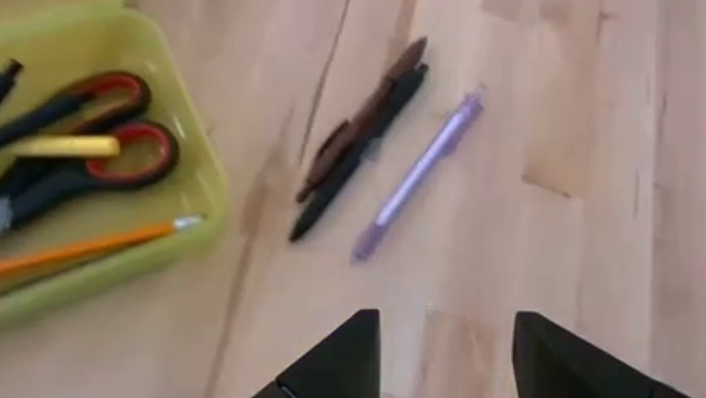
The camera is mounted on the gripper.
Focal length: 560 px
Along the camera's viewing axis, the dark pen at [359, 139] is 0.34 m out.
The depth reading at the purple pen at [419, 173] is 0.33 m.
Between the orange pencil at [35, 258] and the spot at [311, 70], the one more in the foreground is the orange pencil at [35, 258].
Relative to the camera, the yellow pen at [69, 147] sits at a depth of 0.29 m.
